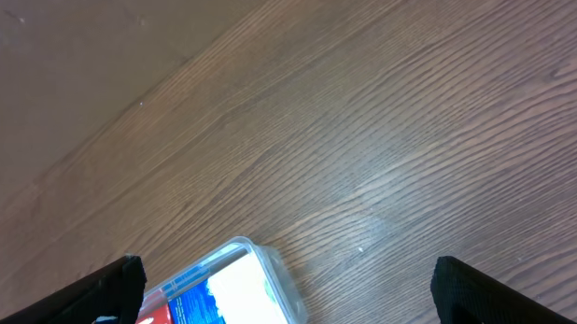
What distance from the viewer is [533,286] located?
320mm

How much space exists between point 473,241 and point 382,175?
0.417 ft

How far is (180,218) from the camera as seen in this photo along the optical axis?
1.631 feet

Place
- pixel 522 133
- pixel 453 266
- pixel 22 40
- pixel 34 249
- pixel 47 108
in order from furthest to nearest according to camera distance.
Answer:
pixel 34 249 > pixel 47 108 > pixel 22 40 > pixel 522 133 > pixel 453 266

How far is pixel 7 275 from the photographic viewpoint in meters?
0.616

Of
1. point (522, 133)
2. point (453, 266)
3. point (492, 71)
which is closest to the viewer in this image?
point (453, 266)

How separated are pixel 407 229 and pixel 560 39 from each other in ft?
0.951

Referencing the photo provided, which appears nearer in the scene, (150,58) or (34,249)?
(150,58)

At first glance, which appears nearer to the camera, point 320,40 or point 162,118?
point 320,40

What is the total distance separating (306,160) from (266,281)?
17.4 cm

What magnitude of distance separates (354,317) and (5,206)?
2.594ft

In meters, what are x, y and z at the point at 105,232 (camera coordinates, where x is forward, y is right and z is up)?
(0.549, -0.336, -0.129)

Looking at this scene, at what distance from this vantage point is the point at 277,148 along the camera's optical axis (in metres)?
0.464

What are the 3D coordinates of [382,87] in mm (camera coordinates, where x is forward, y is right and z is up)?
(428, 132, 105)

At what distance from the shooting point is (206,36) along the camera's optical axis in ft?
1.799

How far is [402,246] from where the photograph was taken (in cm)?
37.2

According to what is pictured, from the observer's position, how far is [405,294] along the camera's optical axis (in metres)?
0.359

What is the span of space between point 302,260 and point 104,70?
0.458 metres

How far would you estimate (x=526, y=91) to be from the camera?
364 millimetres

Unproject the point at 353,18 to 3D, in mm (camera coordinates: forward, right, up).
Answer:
(468, 100, 222)

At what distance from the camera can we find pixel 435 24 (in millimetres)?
421

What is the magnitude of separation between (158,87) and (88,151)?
0.204 meters
